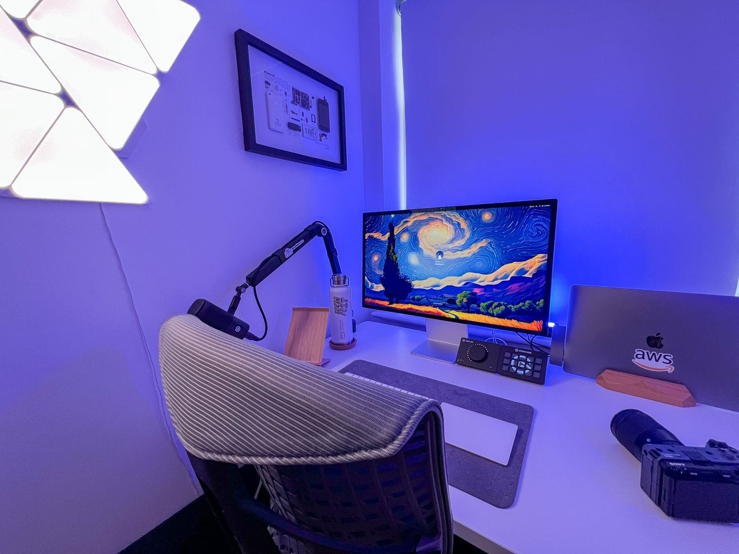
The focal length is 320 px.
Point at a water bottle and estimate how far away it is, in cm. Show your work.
Location: (341, 312)
Opposite edges: (340, 273), (342, 349)
Apparent size = √((342 - 340)² + (349 - 273)²) = 76 px
True size ≈ 25.8 cm
Distance from the camera = focal length · true size / apparent size = 320 · 25.8 / 76 = 108.6 cm
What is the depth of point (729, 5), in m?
0.79
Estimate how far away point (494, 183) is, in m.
1.15
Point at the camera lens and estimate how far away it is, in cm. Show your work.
Location: (639, 431)
Opposite edges: (610, 423), (681, 444)
Apparent size = √((681 - 610)² + (444 - 423)²) = 74 px
True size ≈ 14.0 cm
Distance from the camera = focal length · true size / apparent size = 320 · 14.0 / 74 = 60.5 cm
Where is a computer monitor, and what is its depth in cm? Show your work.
Location: (463, 264)
Opposite edges: (365, 261), (551, 266)
Apparent size = √((551 - 365)² + (266 - 261)²) = 186 px
True size ≈ 54.1 cm
Distance from the camera = focal length · true size / apparent size = 320 · 54.1 / 186 = 93.1 cm
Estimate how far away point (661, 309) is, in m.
0.76
